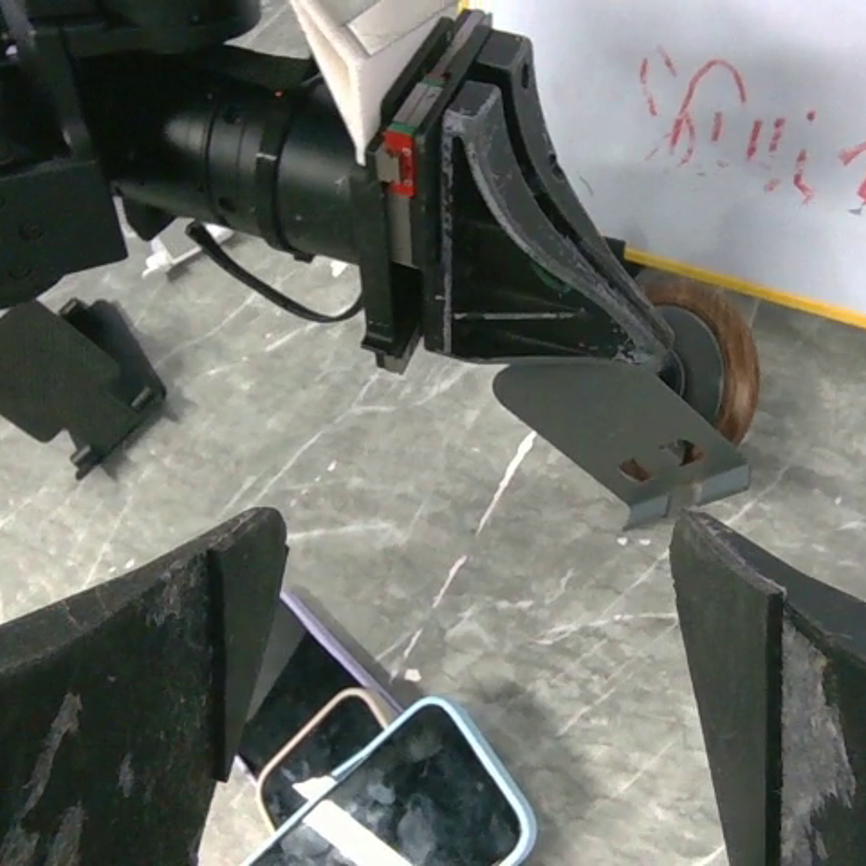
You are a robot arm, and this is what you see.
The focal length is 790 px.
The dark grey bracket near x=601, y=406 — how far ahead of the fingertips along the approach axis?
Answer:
About 13.1 centimetres, forward only.
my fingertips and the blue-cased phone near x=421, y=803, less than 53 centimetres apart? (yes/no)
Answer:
Yes.
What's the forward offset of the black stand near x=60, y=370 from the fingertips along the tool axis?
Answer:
24.4 centimetres more.
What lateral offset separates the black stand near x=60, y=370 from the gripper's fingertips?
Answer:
26.2 centimetres to the left or so.
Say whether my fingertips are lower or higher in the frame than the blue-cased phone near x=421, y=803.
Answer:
In the frame, the fingertips appear higher than the blue-cased phone near x=421, y=803.
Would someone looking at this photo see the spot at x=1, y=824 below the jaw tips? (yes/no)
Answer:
Yes.
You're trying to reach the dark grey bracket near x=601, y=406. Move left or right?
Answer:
Should be right.
